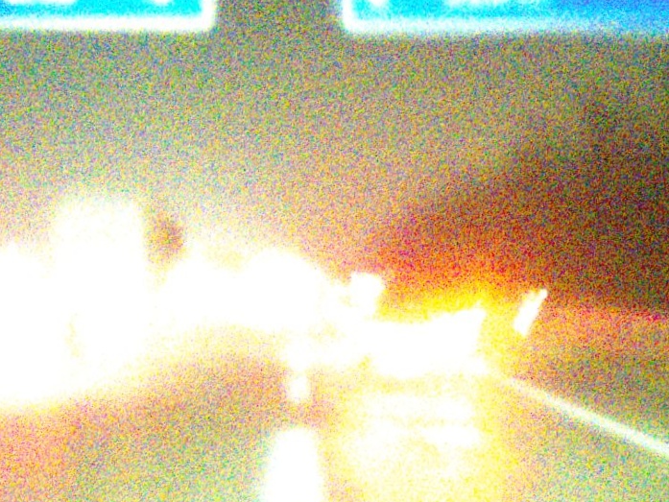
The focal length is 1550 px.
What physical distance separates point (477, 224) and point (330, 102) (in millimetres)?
2885

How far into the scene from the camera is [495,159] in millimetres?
23937

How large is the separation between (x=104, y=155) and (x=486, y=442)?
7.23 metres

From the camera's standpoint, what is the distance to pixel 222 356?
23.9m

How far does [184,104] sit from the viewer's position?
23720 millimetres

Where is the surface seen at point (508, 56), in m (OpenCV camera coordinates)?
(2.67, -2.85, 23.78)

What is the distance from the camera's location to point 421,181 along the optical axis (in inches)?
943

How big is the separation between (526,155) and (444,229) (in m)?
1.67

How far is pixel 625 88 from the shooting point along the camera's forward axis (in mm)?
23890

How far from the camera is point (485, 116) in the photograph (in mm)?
23889

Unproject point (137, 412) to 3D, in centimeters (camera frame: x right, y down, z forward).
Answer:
(-299, 234, 2361)

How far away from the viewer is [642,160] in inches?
942

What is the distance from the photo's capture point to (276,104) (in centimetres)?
2387

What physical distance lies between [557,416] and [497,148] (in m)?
4.06

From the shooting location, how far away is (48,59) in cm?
2371

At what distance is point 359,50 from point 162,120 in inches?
125

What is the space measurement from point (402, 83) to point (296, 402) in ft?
16.2

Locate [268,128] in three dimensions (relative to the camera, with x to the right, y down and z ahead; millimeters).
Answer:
(-1005, -1788, 23872)
